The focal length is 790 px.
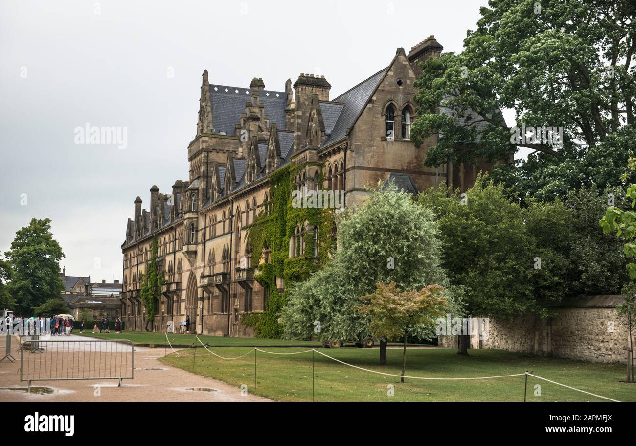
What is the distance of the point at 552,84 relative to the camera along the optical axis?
38.7 m

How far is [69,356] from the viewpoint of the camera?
34188 millimetres

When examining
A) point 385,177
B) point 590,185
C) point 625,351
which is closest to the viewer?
point 625,351

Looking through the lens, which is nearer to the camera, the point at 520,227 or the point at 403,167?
the point at 520,227

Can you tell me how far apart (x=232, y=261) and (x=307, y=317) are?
110ft

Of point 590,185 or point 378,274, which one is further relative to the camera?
point 590,185

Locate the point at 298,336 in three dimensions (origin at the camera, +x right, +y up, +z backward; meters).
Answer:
(-0.79, -4.63, -32.09)

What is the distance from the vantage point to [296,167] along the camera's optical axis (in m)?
49.7

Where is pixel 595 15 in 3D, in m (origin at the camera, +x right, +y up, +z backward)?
(14.13, 10.55, -40.06)

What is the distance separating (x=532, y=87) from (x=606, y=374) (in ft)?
53.0

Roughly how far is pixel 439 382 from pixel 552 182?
1632 centimetres

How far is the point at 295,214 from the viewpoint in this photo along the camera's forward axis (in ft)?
164

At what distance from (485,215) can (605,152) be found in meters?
6.72

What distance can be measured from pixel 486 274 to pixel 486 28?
17.3 metres

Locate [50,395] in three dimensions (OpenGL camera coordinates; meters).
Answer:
(-6.26, -4.03, -18.38)

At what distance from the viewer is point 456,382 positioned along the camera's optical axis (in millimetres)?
23969

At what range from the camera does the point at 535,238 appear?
35.2 meters

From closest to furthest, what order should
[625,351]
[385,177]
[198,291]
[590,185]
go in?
[625,351]
[590,185]
[385,177]
[198,291]

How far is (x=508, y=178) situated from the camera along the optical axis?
1619 inches

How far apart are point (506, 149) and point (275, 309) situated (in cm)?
1916

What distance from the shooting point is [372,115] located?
148 ft

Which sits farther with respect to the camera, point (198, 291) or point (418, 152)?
point (198, 291)

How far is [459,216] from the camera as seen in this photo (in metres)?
34.8
